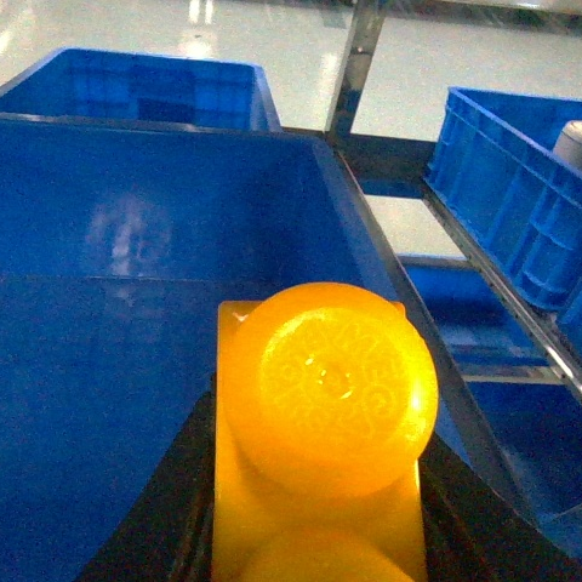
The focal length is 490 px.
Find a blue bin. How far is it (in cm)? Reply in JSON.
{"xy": [75, 81], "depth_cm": 79.3}
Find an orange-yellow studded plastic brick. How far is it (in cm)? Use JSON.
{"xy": [329, 387], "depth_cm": 6.4}
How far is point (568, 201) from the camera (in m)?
0.546
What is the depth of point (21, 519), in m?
0.338
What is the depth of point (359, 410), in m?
0.063
